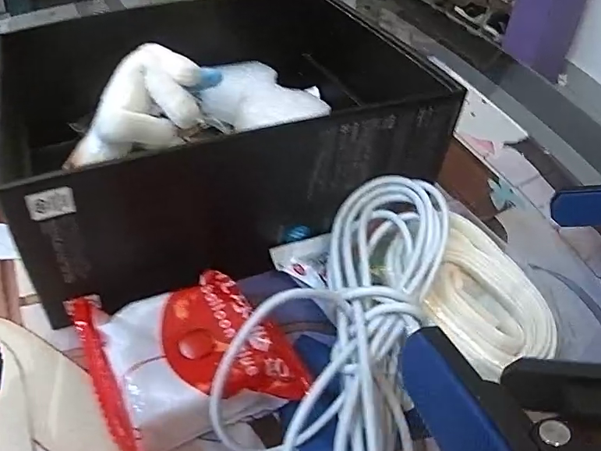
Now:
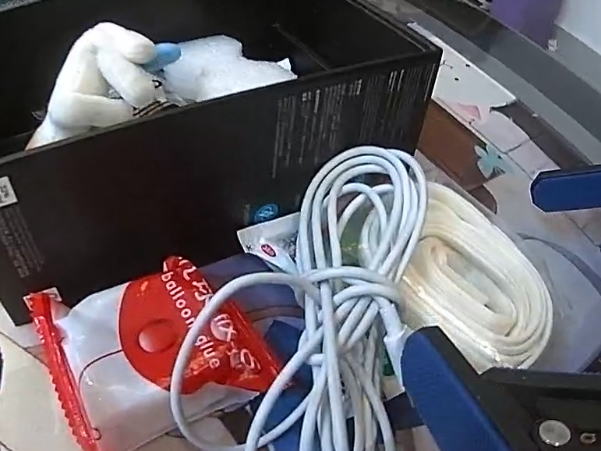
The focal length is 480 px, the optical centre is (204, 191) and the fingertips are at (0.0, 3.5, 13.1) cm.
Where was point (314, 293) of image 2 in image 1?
[347, 309]
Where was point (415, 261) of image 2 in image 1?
[436, 284]
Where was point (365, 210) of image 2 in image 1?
[391, 235]
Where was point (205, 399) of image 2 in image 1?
[237, 405]
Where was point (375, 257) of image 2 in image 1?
[401, 278]
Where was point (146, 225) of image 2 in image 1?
[187, 240]
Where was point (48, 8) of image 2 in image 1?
[94, 24]
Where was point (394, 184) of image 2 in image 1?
[419, 213]
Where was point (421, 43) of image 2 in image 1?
[449, 83]
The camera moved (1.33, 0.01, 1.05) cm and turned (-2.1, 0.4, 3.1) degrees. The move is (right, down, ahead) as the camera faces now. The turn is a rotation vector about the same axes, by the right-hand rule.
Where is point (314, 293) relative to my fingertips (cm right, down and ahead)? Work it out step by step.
In image 1: (347, 309)
Lens distortion: too large to triangulate
Depth ≈ 12.6 cm
Right of the camera ≈ 3.0 cm
Down from the camera ≈ 2.8 cm
Offset = (right, down, depth) - fingertips = (3.0, 2.8, 12.6) - (0.0, 3.5, 13.1) = (3.0, -0.7, -0.5) cm
Between the fingers? maybe
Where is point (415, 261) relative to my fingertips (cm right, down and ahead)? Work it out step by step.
In image 1: (436, 284)
Lens distortion: too large to triangulate
Depth ≈ 14.4 cm
Right of the camera ≈ 6.9 cm
Down from the camera ≈ 2.3 cm
Offset = (right, down, depth) - fingertips = (6.9, 2.3, 14.4) - (0.0, 3.5, 13.1) = (6.9, -1.2, 1.3) cm
Between the fingers? no
